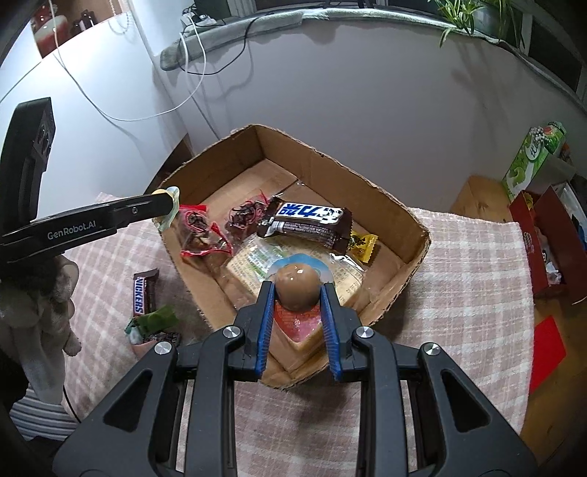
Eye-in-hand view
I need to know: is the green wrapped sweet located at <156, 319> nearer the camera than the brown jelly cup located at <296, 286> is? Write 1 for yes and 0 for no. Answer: 0
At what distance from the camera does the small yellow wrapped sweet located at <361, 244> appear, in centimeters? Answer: 20.7
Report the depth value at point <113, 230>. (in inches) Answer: 4.2
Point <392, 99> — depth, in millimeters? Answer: 454
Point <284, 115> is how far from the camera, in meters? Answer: 0.576
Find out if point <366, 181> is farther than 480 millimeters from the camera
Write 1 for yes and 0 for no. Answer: 0
